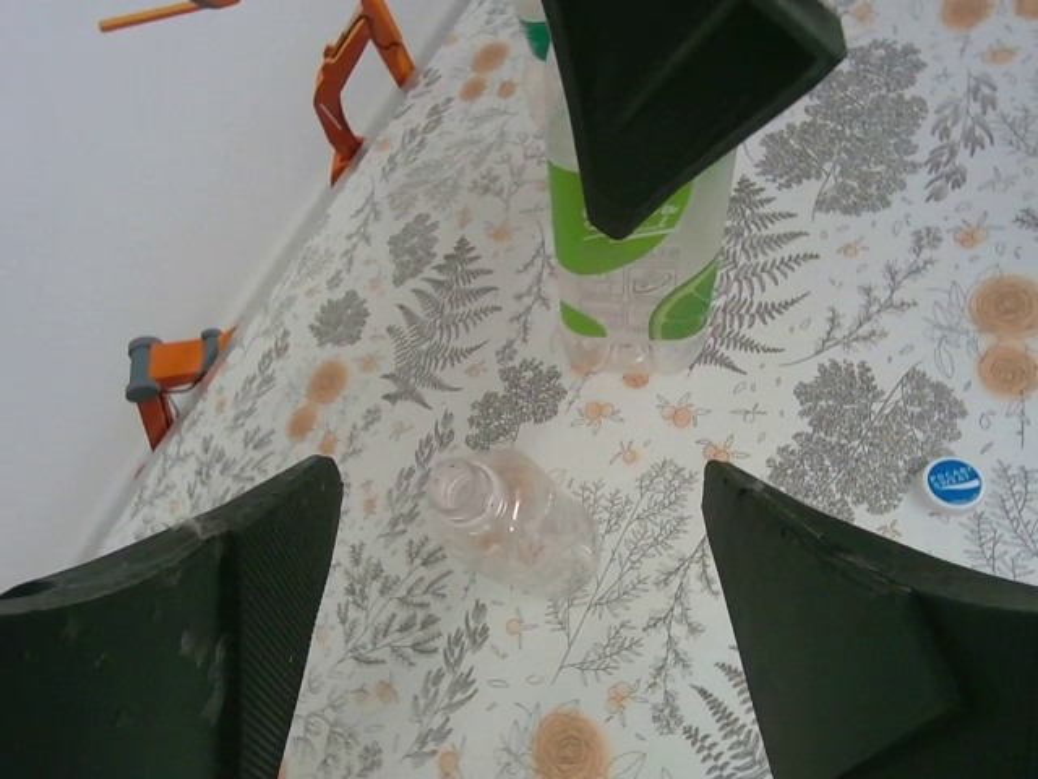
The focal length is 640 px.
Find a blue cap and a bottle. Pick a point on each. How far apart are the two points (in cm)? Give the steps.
Blue cap: pixel (952, 482), depth: about 33.3 cm
Bottle: pixel (503, 518), depth: about 29.8 cm
Difference across the image: about 23.7 cm
Depth difference = 33.3 - 29.8 = 3.5 cm
Straight-line distance = sqrt(difference across the image^2 + depth difference^2) = sqrt(23.7^2 + 3.5^2) = 24.0 cm
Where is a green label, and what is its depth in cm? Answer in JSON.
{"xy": [586, 250], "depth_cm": 20.3}
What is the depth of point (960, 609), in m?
0.065
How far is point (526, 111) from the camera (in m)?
0.580
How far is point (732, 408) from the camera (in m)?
0.407
